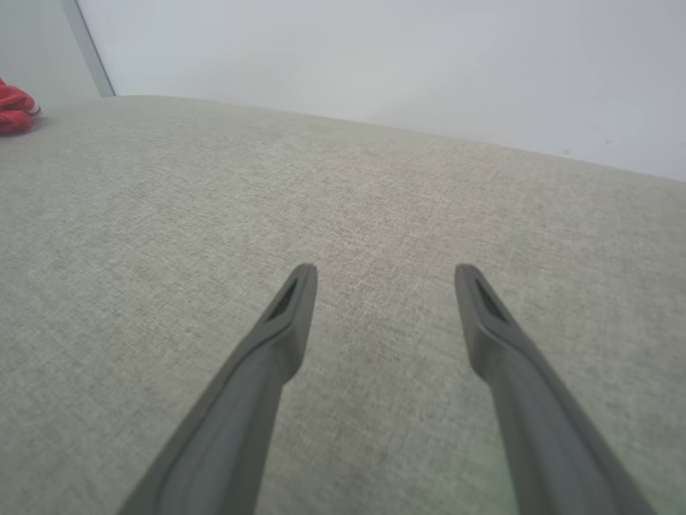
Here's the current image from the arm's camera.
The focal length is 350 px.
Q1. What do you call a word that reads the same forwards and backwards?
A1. A palindrome

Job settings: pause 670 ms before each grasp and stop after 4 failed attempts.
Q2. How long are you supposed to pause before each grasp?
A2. 670 ms

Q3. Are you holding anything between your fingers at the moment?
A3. No, there is nothing between my fingers.

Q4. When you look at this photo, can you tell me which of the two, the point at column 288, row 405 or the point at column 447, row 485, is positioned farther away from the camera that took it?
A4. The point at column 288, row 405

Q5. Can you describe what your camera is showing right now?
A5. My two grey gripper fingers are open over a mostly bare, speckled grey-beige surface, with a pale backdrop behind it and something red at the far left edge.

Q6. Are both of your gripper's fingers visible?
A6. Yes, both are visible.

